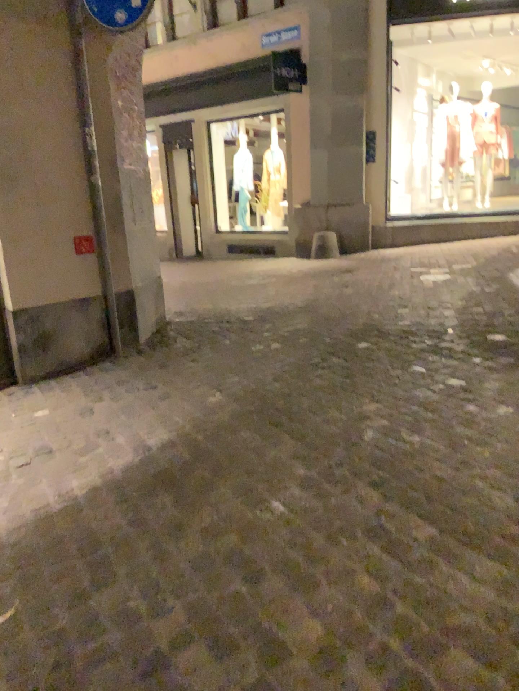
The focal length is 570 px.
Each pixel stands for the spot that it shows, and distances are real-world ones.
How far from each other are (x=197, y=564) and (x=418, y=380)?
1.71 m

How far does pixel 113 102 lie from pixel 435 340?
277cm

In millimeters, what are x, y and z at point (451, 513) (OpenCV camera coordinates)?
(685, 621, 2037)

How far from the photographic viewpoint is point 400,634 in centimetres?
157

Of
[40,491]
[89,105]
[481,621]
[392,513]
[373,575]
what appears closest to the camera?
[481,621]

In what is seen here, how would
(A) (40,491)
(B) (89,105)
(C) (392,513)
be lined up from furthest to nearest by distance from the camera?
1. (B) (89,105)
2. (A) (40,491)
3. (C) (392,513)

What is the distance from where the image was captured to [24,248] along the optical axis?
377 centimetres

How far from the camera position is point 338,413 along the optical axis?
291cm

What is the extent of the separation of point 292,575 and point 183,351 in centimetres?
254

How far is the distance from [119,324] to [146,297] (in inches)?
15.9

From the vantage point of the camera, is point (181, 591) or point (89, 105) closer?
point (181, 591)

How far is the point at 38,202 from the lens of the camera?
3.78 meters

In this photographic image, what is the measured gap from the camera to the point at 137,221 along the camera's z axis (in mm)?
4523

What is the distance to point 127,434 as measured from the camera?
3.05m

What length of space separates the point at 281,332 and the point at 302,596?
265 cm

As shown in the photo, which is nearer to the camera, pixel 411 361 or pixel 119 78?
pixel 411 361

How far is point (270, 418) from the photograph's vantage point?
2949mm

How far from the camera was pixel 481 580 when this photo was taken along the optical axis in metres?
1.74

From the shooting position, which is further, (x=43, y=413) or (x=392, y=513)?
(x=43, y=413)

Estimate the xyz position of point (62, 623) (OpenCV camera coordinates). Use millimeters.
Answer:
(-611, 891, 1789)

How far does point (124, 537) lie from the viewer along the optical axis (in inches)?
85.9

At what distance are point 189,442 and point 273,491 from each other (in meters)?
0.66

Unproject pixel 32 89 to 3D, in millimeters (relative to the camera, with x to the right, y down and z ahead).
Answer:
(-1432, -1579, 3641)
